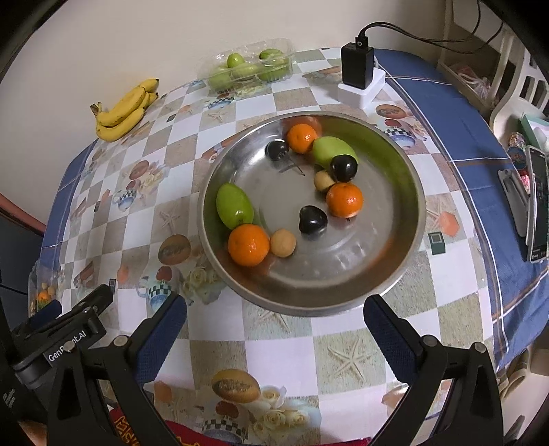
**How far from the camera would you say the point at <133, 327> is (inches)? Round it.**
9

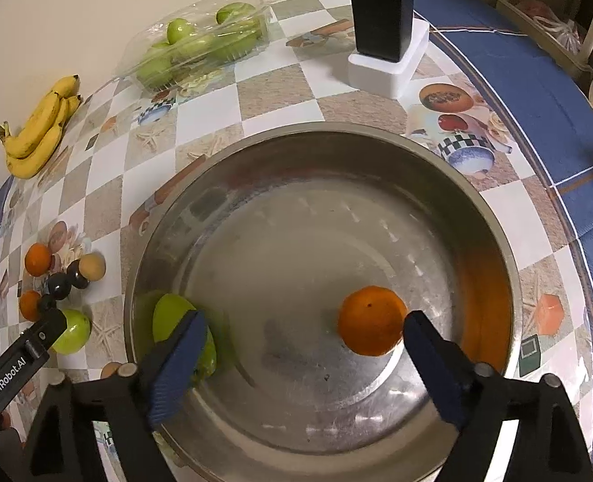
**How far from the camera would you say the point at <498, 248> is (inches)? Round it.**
5

